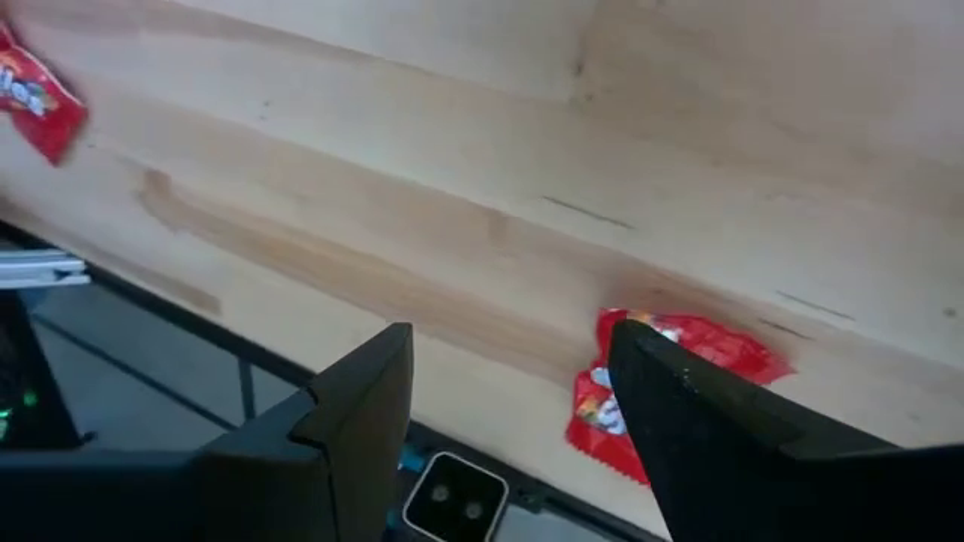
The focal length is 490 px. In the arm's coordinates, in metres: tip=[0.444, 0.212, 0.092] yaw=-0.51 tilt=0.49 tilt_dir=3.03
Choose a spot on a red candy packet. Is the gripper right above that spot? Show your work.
Red candy packet: pixel (597, 435)
Going straight down, the gripper lands at: (618, 206)
Offset right in the image ≈ 0.010 m, ignoring height (the point only appears left of the landing spot because of the viewpoint)
Offset up in the image ≈ -0.094 m
Image right, in the arm's axes = (cos(yaw), sin(yaw)) = (cos(-0.51), sin(-0.51)) = (0.873, -0.488)
Image up, in the arm's axes = (-sin(yaw), cos(yaw)) = (0.488, 0.873)
Move = offset right * image right + offset up * image up = 0.010 * (0.873, -0.488) + (-0.094) * (0.488, 0.873) = (-0.037, -0.087) m
Goal = tip + move = (0.444, 0.212) + (-0.037, -0.087) = (0.407, 0.125) m
Length of the move = sqrt((-0.037)^2 + (-0.087)^2) = 0.095 m
Lined up (within 0.02 m)? 0.095 >= 0.02, so no
